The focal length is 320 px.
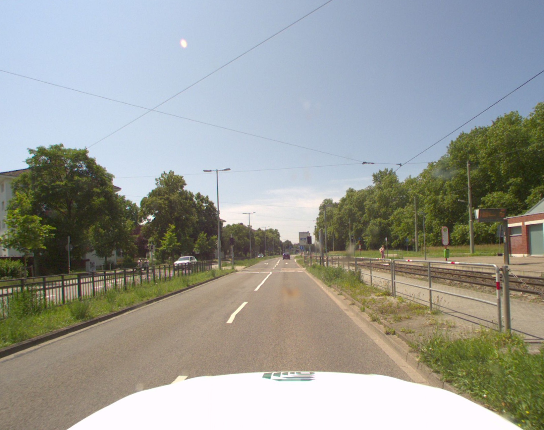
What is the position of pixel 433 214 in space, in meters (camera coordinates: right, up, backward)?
(31.76, 0.04, -62.15)

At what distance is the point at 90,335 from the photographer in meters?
6.09

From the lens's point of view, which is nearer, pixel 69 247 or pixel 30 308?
pixel 30 308

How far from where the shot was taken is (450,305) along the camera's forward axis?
6.50 metres

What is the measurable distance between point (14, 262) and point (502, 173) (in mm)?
68212

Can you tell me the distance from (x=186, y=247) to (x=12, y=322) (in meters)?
50.8

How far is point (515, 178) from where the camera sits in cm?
4984

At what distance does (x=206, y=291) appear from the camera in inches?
504

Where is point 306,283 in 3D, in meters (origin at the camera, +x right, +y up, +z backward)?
(1.65, -3.20, -14.78)

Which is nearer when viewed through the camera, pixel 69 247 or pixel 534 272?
pixel 534 272

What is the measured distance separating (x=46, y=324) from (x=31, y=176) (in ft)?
109

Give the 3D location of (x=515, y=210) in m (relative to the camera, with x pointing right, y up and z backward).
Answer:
(39.62, 0.74, -51.10)

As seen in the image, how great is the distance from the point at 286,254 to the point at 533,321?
210 ft

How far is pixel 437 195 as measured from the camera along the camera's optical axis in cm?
6751

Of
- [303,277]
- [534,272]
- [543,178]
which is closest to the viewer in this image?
[534,272]

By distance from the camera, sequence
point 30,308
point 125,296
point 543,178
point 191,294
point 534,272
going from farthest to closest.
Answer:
point 543,178, point 534,272, point 191,294, point 125,296, point 30,308

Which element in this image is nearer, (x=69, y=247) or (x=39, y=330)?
(x=39, y=330)

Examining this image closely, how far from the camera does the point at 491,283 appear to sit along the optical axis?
10.6m

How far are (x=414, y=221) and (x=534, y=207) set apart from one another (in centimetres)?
4788

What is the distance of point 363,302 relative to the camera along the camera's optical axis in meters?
7.50

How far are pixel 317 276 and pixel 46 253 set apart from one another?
27.4 metres

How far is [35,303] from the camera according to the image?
25.5ft

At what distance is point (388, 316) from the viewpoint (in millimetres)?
5924
